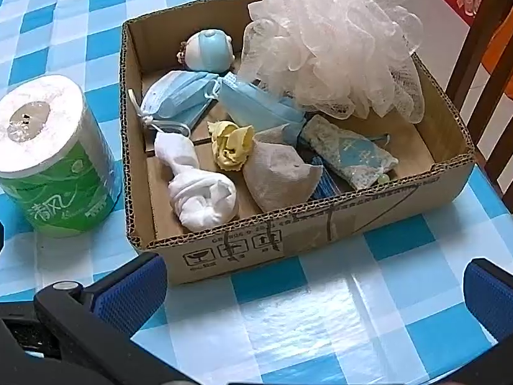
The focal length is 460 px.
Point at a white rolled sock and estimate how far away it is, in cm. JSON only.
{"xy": [200, 196], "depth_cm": 33.6}
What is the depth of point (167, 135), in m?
0.37
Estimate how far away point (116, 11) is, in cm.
55.2
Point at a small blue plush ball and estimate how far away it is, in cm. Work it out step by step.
Location: (209, 50)
Edges: (204, 71), (210, 28)
Apparent span = sqrt((210 - 204)^2 + (71 - 28)^2) = 43 px
Physical span ≈ 4.2 cm
Distance from the camera = focal length * physical span / apparent span = 460 * 4.2 / 43 = 44.9 cm
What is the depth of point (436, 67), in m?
1.61
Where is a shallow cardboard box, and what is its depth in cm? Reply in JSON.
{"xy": [308, 230], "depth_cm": 31.7}
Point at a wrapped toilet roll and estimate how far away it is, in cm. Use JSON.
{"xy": [48, 156], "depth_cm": 28.3}
